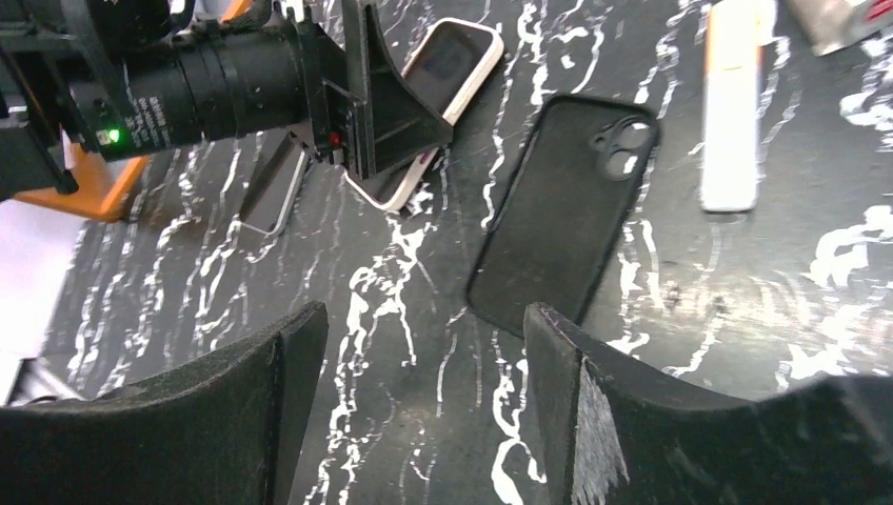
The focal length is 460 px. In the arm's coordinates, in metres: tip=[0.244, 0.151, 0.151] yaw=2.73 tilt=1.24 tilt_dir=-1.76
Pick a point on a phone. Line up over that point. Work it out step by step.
Phone: pixel (590, 144)
Spot straight below the gripper: (562, 347)
Gap right in the image ≈ 0.030 m
Gap up in the image ≈ 0.119 m
Image right, in the arm's axes = (cos(yaw), sin(yaw)) = (cos(2.73), sin(2.73)) = (-0.916, 0.400)
Image up, in the arm's axes = (-sin(yaw), cos(yaw)) = (-0.400, -0.916)
Move = gap right · image right + gap up · image up = 0.030 · (-0.916, 0.400) + 0.119 · (-0.400, -0.916) = (-0.075, -0.097) m
New position = tip + move = (0.244, 0.151) + (-0.075, -0.097) = (0.169, 0.054) m
Distance to move = √((-0.075)² + (-0.097)²) = 0.123 m
Lined up before moving (within 0.02 m)? 0.123 ≥ 0.02, so no
